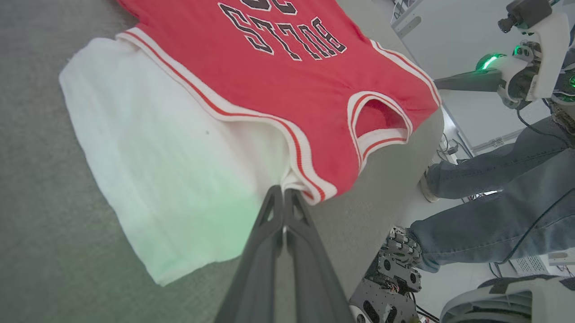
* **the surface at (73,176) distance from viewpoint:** 5.0 inches
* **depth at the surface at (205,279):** 5.6 inches
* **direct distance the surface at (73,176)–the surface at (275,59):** 7.1 inches
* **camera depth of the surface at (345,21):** 13.2 inches
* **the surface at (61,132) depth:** 5.2 inches
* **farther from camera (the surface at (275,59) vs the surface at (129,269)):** the surface at (275,59)
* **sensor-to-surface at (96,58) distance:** 5.8 inches
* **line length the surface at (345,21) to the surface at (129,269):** 15.3 inches
